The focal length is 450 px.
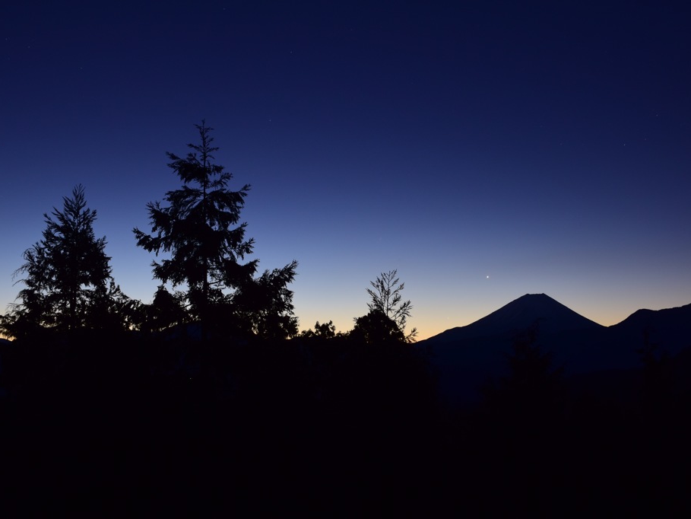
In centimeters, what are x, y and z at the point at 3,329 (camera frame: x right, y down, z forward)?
(-1398, 285, 1886)

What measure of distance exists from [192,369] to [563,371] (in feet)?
56.4

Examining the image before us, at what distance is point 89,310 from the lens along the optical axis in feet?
32.7

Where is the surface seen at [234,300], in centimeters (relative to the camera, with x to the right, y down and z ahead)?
(-474, 174, 1944)

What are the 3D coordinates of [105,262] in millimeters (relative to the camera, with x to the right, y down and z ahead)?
(-11944, 133, 22805)

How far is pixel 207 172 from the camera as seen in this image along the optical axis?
20.0 meters

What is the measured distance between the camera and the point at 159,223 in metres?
19.1

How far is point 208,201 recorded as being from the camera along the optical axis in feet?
64.9

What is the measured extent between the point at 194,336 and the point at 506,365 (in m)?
13.4

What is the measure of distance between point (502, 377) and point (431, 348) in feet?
13.1

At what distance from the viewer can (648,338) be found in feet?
74.6

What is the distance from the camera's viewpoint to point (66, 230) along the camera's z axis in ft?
74.8

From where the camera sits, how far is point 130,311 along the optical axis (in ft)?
56.3

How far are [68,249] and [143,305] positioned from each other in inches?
285

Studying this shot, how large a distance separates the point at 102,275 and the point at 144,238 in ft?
17.1

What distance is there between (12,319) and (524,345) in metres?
21.9

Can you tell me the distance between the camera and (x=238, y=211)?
66.4 ft

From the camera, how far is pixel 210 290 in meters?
19.5
